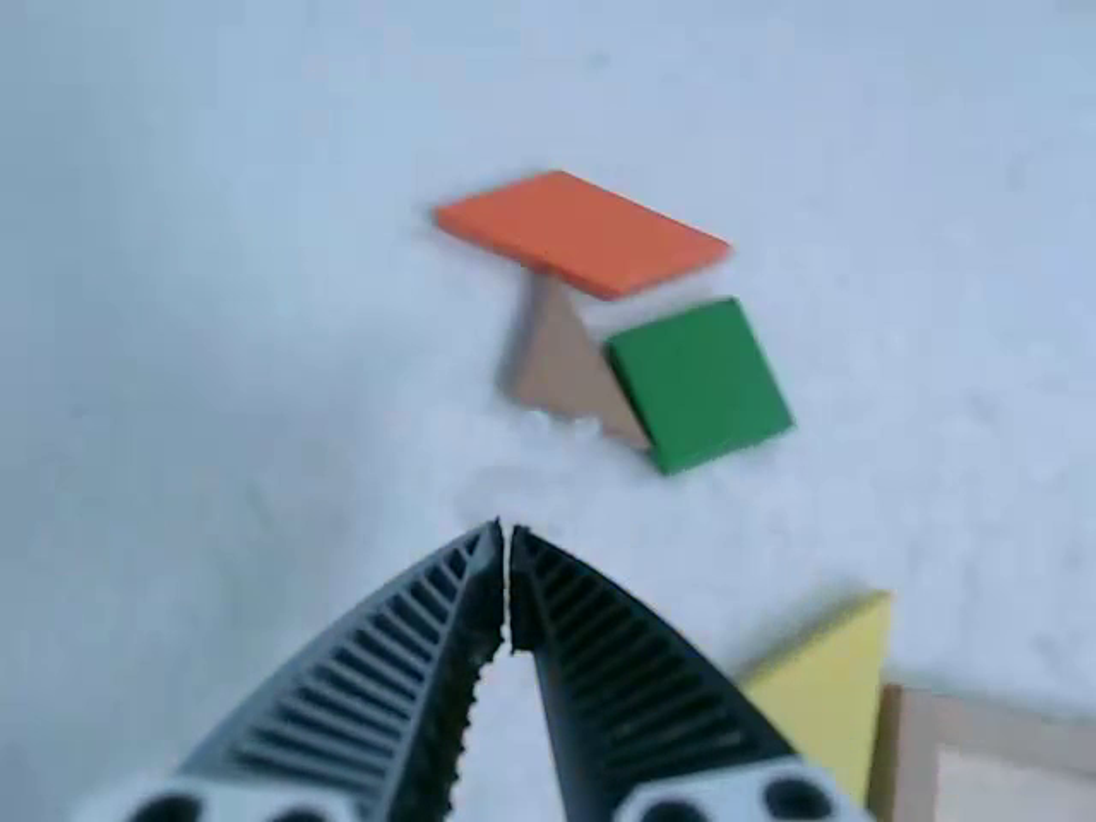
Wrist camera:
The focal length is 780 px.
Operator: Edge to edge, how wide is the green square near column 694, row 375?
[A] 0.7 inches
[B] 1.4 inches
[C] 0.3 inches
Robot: [B] 1.4 inches
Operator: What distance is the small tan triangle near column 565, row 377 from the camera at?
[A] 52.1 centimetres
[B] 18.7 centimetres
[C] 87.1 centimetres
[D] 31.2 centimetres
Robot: [B] 18.7 centimetres
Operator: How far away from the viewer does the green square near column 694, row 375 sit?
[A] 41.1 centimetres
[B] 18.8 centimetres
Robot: [B] 18.8 centimetres
